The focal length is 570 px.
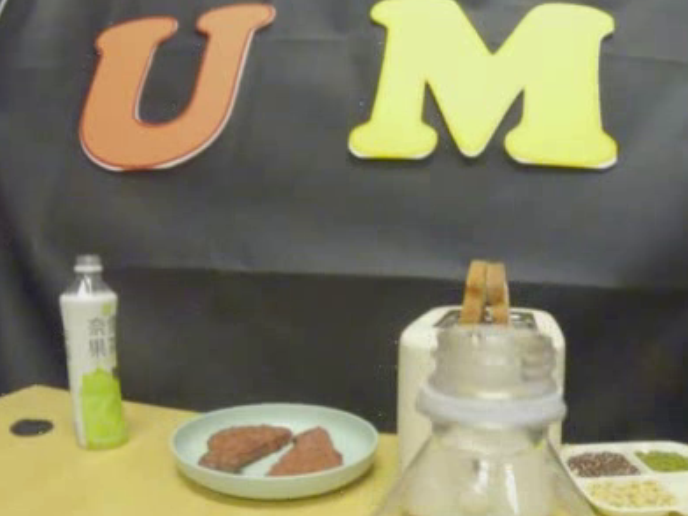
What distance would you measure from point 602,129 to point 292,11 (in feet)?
1.62

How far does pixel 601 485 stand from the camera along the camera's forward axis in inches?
15.95

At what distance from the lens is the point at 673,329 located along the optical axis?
60.1 cm

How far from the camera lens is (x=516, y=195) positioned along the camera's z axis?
666 mm

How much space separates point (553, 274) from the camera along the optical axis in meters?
0.64

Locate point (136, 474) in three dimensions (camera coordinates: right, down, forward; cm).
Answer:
(-21.6, 22.3, 48.5)

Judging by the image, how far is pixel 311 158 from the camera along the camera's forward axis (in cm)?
73.2

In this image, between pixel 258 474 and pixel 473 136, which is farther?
pixel 473 136

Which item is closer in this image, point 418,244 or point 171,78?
point 418,244

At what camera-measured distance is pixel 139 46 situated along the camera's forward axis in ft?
2.71

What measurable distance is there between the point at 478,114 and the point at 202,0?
51.6cm

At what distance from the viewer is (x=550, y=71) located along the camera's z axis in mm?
682

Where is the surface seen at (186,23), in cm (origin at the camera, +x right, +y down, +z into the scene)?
(-27.9, -43.3, 81.5)

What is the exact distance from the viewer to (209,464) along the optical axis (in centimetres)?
47.9

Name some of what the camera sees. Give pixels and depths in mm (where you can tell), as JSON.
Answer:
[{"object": "white box", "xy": [422, 365]}, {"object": "divided tray", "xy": [653, 480], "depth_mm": 400}]

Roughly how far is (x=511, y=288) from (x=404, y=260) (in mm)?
135

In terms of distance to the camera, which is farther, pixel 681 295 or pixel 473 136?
pixel 473 136

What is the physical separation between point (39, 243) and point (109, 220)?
15.0cm
